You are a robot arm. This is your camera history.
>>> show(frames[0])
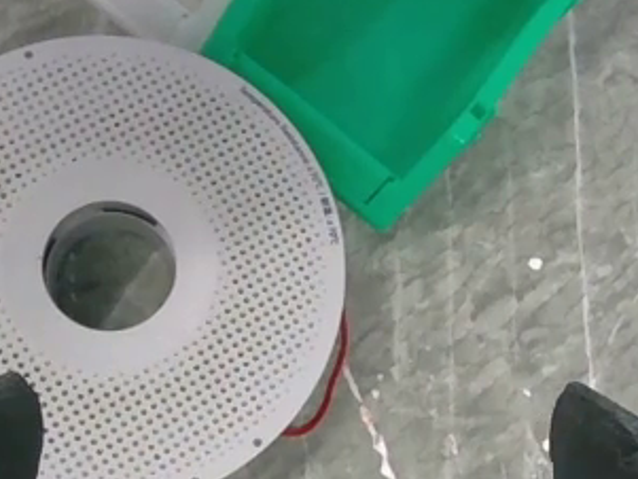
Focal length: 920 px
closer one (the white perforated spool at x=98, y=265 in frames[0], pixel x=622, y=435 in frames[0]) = Pixel x=622, y=435 in frames[0].
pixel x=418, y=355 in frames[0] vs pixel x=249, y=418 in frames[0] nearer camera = Pixel x=249, y=418 in frames[0].
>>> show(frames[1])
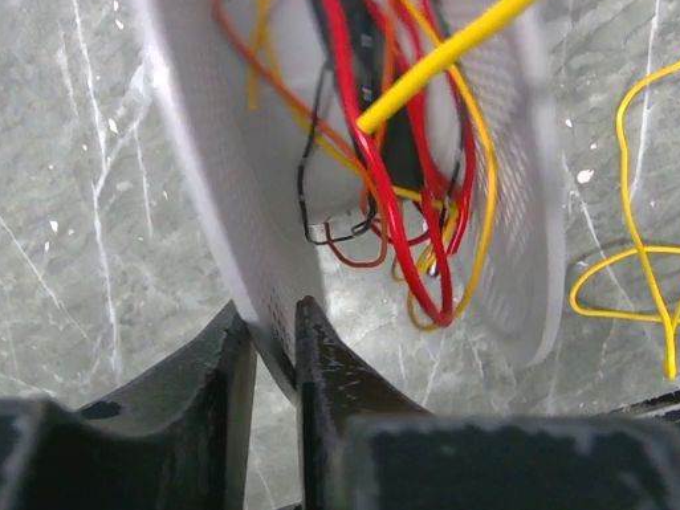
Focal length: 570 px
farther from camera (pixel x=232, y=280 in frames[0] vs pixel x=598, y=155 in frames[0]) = Pixel x=598, y=155 in frames[0].
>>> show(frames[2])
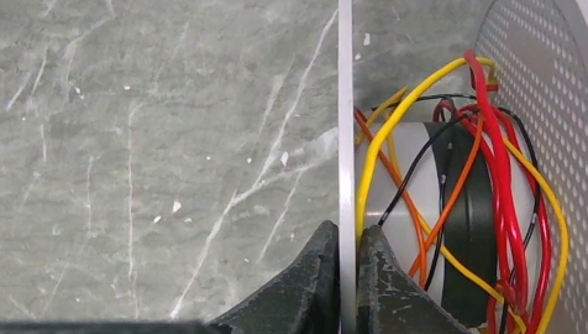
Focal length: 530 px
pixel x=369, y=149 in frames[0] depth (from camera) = 0.481 m.
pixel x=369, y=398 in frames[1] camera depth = 0.083 m.
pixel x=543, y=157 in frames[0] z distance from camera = 0.500 m.
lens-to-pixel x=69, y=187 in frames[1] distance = 0.306 m.
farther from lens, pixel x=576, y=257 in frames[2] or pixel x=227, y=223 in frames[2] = Pixel x=227, y=223 in frames[2].
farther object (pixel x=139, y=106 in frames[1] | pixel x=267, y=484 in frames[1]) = Pixel x=267, y=484 in frames[1].
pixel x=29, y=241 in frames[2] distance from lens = 0.324 m.
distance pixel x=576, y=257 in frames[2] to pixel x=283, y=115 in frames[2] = 0.204 m.
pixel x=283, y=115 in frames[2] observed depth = 0.311 m.
